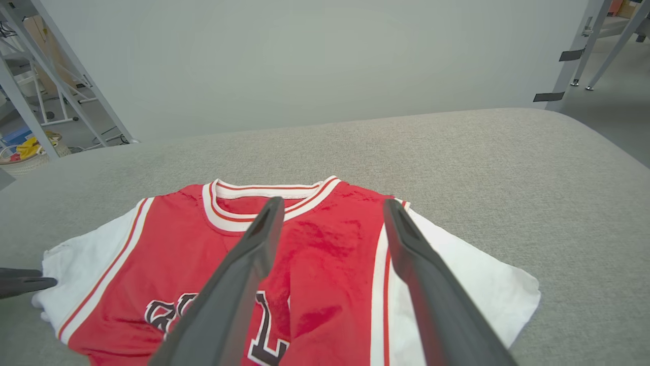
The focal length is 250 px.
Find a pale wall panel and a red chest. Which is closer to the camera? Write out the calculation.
Pale wall panel: pixel (304, 61), depth ≈ 57.6 cm
Red chest: pixel (168, 239), depth ≈ 25.8 cm
Comparison: 25.8 < 57.6
Closer: red chest
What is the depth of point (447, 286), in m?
0.067
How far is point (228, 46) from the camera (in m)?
0.569
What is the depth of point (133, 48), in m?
0.591
